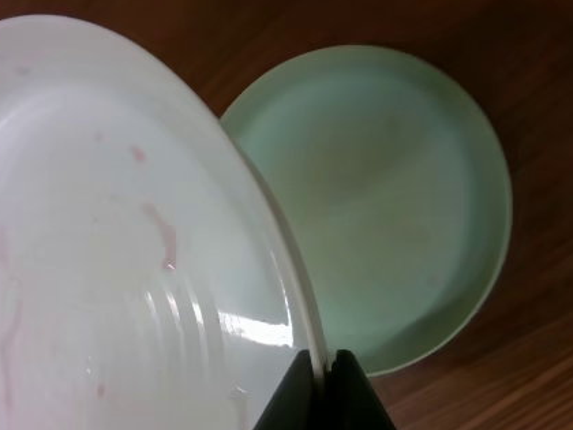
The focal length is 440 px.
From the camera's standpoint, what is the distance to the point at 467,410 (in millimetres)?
225

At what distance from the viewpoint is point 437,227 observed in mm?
234

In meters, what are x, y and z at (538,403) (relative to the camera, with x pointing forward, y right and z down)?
(0.211, 0.126, 0.094)

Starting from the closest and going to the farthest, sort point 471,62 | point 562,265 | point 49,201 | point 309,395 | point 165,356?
1. point 309,395
2. point 165,356
3. point 49,201
4. point 562,265
5. point 471,62

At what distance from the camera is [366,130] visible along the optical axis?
0.830ft

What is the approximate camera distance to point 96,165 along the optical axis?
0.428 feet

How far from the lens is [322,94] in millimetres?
262

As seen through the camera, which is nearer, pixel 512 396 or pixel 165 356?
pixel 165 356

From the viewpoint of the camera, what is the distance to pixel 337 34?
0.273 m

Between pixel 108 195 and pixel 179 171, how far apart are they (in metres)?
0.027

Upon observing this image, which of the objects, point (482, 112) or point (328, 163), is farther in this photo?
point (328, 163)

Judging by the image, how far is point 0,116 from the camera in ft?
0.486

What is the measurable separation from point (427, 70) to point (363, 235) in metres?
0.099

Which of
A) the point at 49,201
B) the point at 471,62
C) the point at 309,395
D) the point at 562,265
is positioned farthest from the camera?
the point at 471,62

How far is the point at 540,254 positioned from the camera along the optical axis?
0.706ft

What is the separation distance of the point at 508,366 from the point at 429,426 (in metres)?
0.054

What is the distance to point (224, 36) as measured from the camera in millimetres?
310

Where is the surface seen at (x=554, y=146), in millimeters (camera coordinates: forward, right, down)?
(216, 138, -35)

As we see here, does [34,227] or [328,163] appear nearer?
[34,227]

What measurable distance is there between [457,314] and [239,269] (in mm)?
153

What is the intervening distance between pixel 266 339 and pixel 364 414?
0.140 feet

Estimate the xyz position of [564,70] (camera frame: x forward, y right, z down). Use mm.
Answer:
(216, 145, -75)

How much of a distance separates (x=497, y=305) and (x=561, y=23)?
0.499 ft
